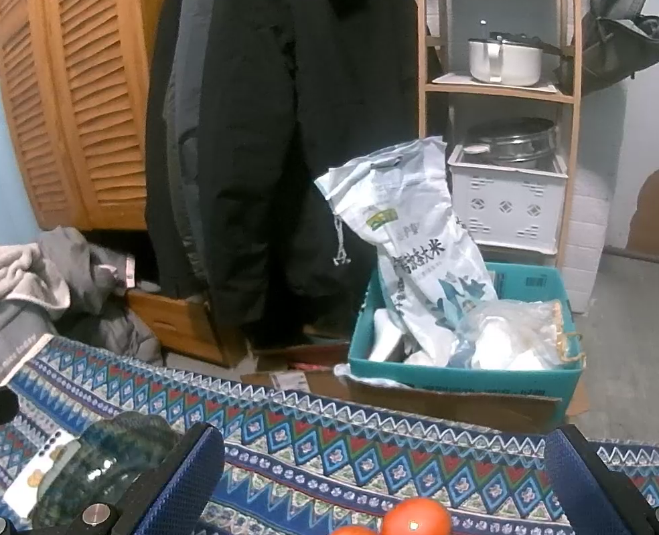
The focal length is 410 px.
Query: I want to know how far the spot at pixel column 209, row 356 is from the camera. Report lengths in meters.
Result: 1.097m
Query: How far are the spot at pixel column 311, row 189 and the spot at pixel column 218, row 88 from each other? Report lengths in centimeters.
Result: 23.9cm
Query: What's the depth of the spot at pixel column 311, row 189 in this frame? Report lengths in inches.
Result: 28.0in
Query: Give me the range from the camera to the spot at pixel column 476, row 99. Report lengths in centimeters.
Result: 91.4cm
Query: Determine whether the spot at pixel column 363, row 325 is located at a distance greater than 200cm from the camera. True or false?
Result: false
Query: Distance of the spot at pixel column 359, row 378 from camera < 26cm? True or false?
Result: false
